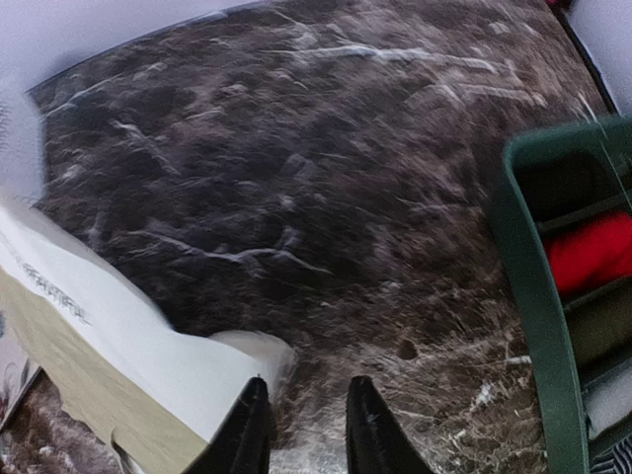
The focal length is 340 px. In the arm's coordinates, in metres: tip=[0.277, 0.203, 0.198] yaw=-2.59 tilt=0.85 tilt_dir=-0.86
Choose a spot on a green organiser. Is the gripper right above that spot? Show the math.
Green organiser: pixel (567, 434)
Where the gripper would land: (349, 381)
Gap right in the image: about 0.168 m
Gap up in the image: about -0.060 m
Image right, in the arm's axes = (cos(yaw), sin(yaw)) = (cos(-2.59), sin(-2.59)) = (-0.852, -0.524)
Image up, in the arm's axes = (-sin(yaw), cos(yaw)) = (0.524, -0.852)
Move = gap right * image right + gap up * image up = 0.168 * (-0.852, -0.524) + (-0.060) * (0.524, -0.852) = (-0.175, -0.037) m
Target = tip + move = (0.277, 0.203) + (-0.175, -0.037) = (0.102, 0.166) m
Distance to move = sqrt((-0.175)^2 + (-0.037)^2) = 0.179 m
Lined up (within 0.02 m)? 0.179 >= 0.02, so no
